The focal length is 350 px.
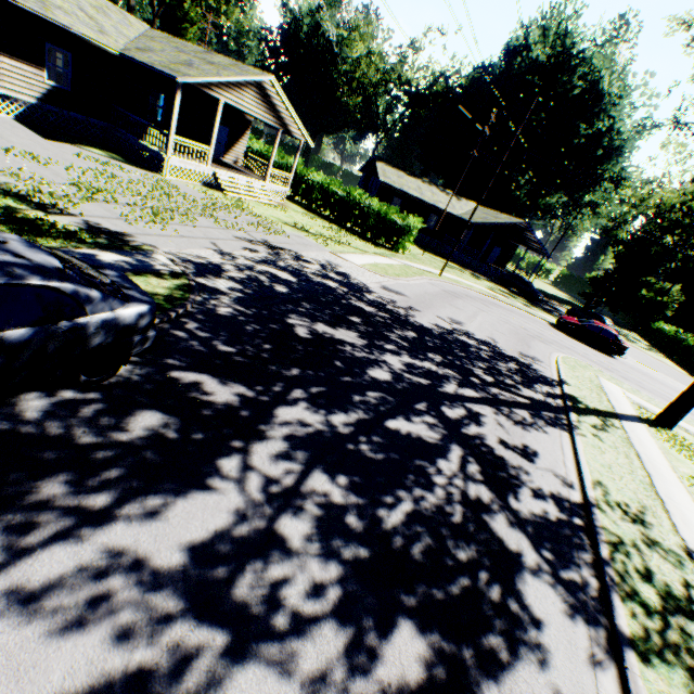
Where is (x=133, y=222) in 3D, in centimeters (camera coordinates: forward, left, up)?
(1098, 675, 393)

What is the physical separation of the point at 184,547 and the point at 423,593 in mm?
2865

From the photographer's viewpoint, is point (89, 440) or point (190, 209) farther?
point (190, 209)

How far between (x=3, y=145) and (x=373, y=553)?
17.8 metres

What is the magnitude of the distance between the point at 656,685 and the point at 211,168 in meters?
24.3

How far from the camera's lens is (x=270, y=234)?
16609mm

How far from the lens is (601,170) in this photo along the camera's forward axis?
2189 inches

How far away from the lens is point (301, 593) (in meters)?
3.71

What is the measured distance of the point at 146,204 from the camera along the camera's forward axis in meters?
13.0

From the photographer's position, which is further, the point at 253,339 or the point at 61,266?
the point at 253,339

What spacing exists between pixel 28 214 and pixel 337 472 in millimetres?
9839

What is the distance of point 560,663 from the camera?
4.20 meters

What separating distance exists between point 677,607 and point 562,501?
6.77 ft

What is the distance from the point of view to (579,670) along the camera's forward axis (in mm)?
4215

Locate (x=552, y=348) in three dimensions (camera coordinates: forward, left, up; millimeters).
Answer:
(19672, -11649, -92)

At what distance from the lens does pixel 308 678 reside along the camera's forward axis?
3.14 metres

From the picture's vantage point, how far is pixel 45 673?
2.57m

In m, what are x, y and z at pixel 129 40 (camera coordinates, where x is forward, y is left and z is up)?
(18.62, 11.67, 16.44)

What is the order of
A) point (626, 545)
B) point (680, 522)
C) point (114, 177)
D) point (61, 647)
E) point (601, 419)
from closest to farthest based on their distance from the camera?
point (61, 647) < point (626, 545) < point (680, 522) < point (601, 419) < point (114, 177)

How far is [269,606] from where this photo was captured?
349 cm

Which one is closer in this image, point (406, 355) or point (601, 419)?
point (406, 355)

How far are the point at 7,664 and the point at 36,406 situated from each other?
110 inches

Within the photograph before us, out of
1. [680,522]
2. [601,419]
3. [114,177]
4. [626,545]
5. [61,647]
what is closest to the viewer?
[61,647]
